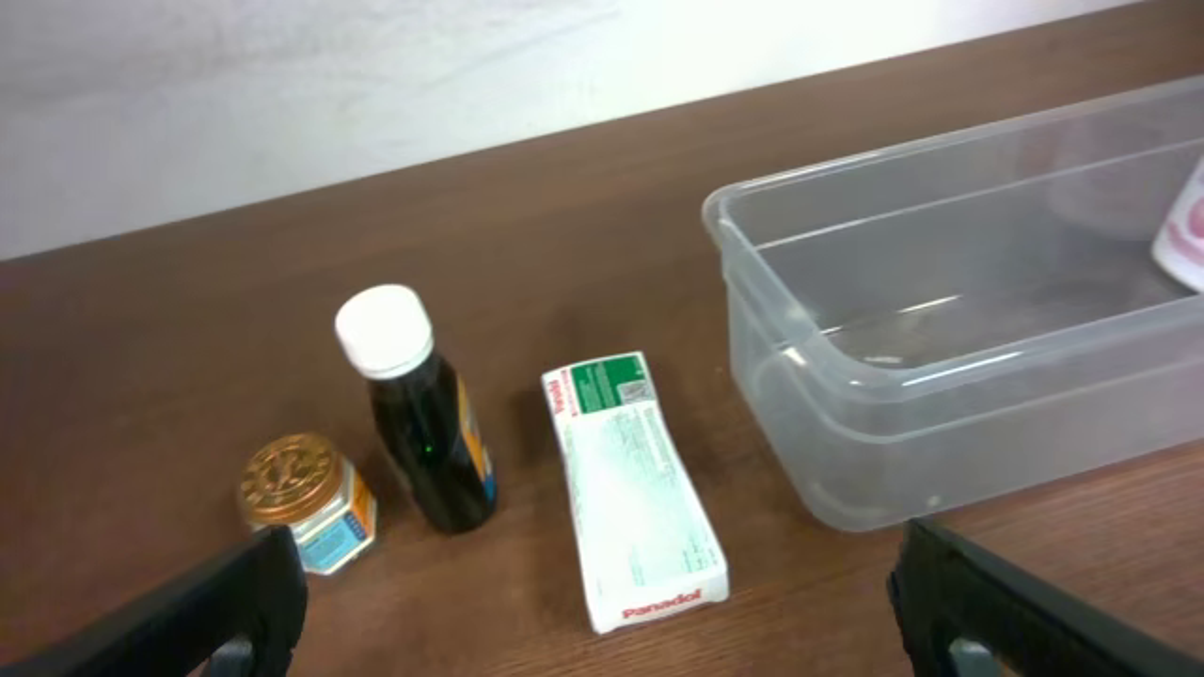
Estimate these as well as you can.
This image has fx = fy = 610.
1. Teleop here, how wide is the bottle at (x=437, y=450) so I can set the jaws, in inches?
1.4 inches
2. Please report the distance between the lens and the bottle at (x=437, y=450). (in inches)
9.3 inches
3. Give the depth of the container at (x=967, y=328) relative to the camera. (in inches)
12.8 inches
